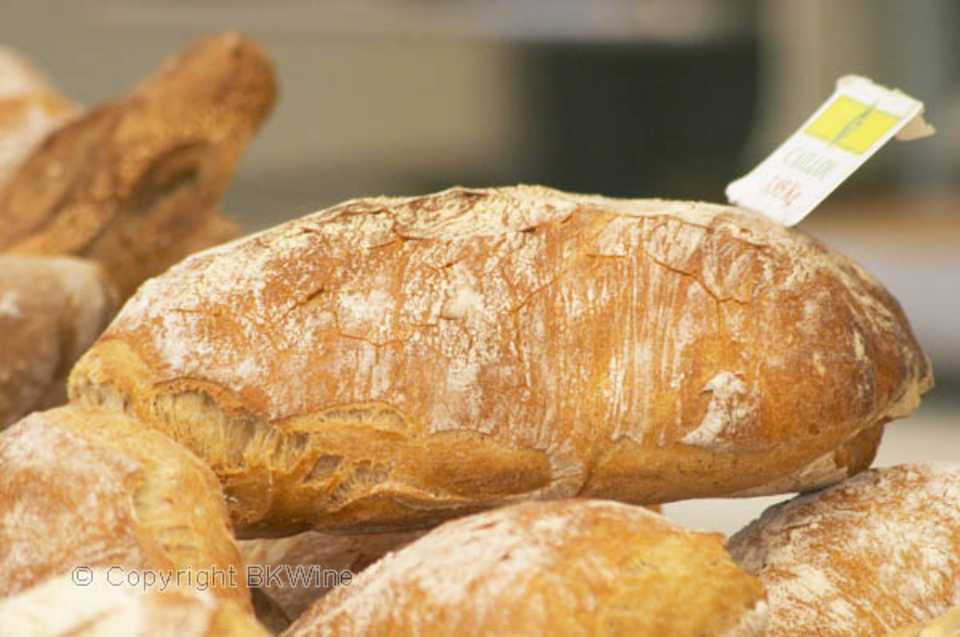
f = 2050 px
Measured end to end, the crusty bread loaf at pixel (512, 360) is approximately 294 mm.
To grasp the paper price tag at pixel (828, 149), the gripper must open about 26 mm.
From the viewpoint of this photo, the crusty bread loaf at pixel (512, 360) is 704 mm away.
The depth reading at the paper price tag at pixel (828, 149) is 773 mm.
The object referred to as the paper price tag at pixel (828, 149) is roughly 76 mm long.
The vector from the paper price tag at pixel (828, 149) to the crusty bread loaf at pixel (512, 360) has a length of 159 mm.
